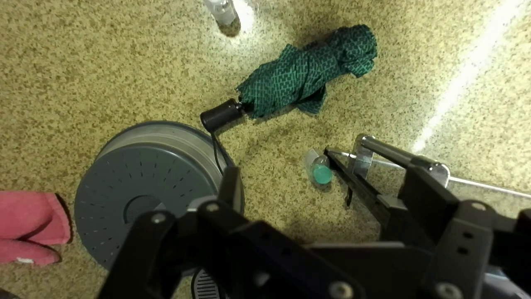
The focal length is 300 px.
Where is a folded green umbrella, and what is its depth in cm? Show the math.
Location: (307, 74)
Endpoints: (251, 117), (369, 27)
Size in pixels = √((369 − 251)² + (117 − 27)²) = 148 px
True size ≈ 20.6 cm
Distance from the camera = focal length × true size ÷ size in pixels = 300 × 20.6 ÷ 148 = 41.8 cm
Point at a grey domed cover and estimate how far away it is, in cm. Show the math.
Location: (153, 182)
Endpoints: (76, 226), (208, 136)
Size in pixels = √((208 − 76)² + (226 − 136)²) = 160 px
True size ≈ 23.1 cm
Distance from the camera = focal length × true size ÷ size in pixels = 300 × 23.1 ÷ 160 = 43.3 cm
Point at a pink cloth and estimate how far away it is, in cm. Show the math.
Location: (28, 226)
Endpoints: (35, 192), (35, 264)
Size in pixels = 264 − 192 = 72 px
True size ≈ 12.4 cm
Distance from the camera = focal length × true size ÷ size in pixels = 300 × 12.4 ÷ 72 = 51.7 cm
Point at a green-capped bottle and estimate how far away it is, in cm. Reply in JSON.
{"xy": [321, 173], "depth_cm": 38.6}
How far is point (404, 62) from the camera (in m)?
0.47
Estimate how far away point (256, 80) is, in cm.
43.4
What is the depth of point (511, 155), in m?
0.49
